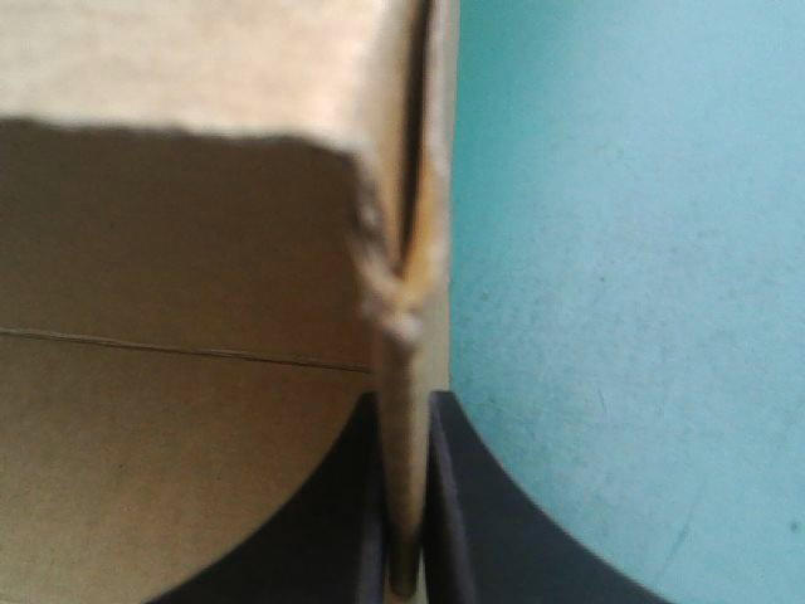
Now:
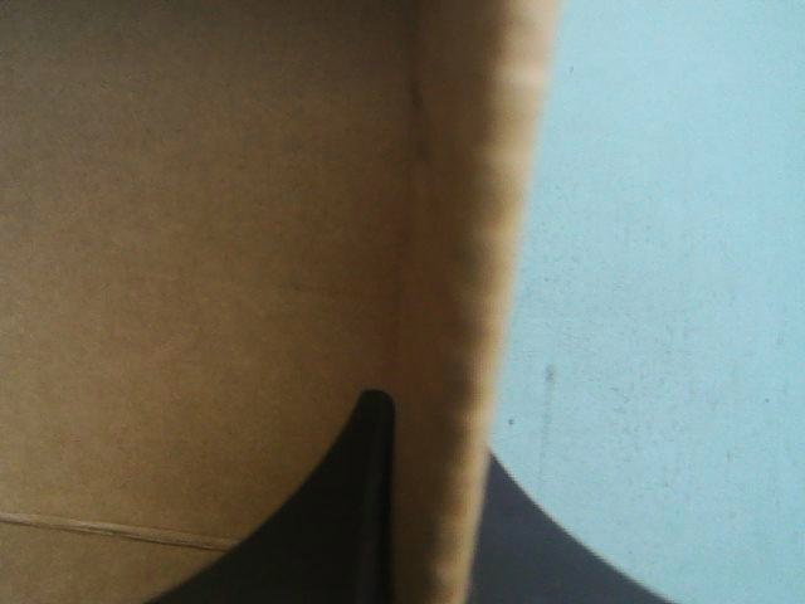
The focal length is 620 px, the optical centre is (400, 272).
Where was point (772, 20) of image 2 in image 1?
out of view
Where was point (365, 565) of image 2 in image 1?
on the gripper
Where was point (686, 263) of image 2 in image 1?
out of view
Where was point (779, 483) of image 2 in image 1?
out of view
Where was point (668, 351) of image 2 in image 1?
out of view
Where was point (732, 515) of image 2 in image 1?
out of view
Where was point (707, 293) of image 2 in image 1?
out of view
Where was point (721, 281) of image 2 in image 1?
out of view
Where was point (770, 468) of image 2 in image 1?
out of view
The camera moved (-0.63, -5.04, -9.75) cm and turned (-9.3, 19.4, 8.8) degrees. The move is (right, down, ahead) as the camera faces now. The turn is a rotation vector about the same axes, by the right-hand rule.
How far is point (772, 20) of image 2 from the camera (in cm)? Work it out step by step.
Same point in image 1: out of view, so can't triangulate
Depth ≈ 46.3 cm
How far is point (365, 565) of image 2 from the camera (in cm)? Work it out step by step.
Same point in image 1: it moves with the camera, so can't triangulate
Depth ≈ 6.9 cm
